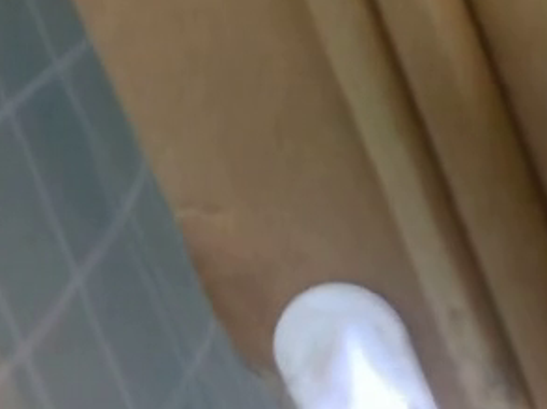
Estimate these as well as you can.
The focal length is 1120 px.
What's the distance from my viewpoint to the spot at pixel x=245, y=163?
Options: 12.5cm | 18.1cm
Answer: 12.5cm
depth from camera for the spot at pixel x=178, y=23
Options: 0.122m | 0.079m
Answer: 0.122m
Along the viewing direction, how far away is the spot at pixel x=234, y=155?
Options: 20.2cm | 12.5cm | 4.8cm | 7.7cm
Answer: 12.5cm
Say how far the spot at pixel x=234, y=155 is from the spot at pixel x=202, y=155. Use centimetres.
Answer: 0.4cm
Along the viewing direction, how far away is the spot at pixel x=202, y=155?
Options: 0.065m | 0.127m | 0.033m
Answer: 0.127m
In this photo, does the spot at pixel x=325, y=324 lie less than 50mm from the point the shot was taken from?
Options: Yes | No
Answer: No
